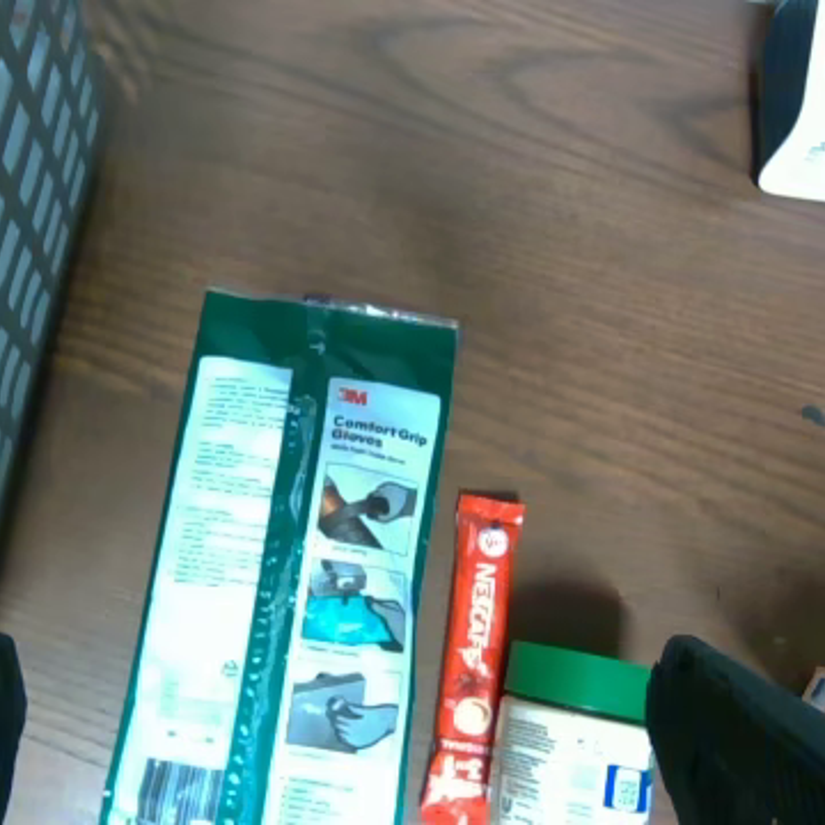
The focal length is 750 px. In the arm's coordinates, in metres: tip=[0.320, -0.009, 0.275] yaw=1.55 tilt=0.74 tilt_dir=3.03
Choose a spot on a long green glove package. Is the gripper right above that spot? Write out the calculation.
Long green glove package: at (266, 713)
Going straight down, the gripper lands at: (282, 640)
Error right in the image: about -0.006 m
Error up in the image: about -0.032 m
Image right, in the arm's axes = (cos(yaw), sin(yaw)) = (cos(1.55), sin(1.55)) = (0.021, 1.000)
Image up, in the arm's axes = (-sin(yaw), cos(yaw)) = (-1.000, 0.021)
Move = error right * image right + error up * image up = -0.006 * (0.021, 1.000) + (-0.032) * (-1.000, 0.021) = (0.032, -0.007) m
Target = tip + move = (0.320, -0.009) + (0.032, -0.007) = (0.352, -0.016) m
Length of the move = sqrt(0.032^2 + (-0.007)^2) = 0.033 m
Lined up (within 0.02 m)? 0.033 >= 0.02, so no
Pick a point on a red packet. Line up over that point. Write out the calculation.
Red packet: at (491, 519)
Going straight down, the gripper lands at: (282, 640)
Error right in the image: about 0.106 m
Error up in the image: about 0.060 m
Image right, in the arm's axes = (cos(yaw), sin(yaw)) = (cos(1.55), sin(1.55)) = (0.021, 1.000)
Image up, in the arm's axes = (-sin(yaw), cos(yaw)) = (-1.000, 0.021)
Move = error right * image right + error up * image up = 0.106 * (0.021, 1.000) + 0.060 * (-1.000, 0.021) = (-0.058, 0.107) m
Target = tip + move = (0.320, -0.009) + (-0.058, 0.107) = (0.262, 0.098) m
Length of the move = sqrt((-0.058)^2 + 0.107^2) = 0.122 m
Lined up before moving (within 0.02 m)? 0.122 >= 0.02, so no
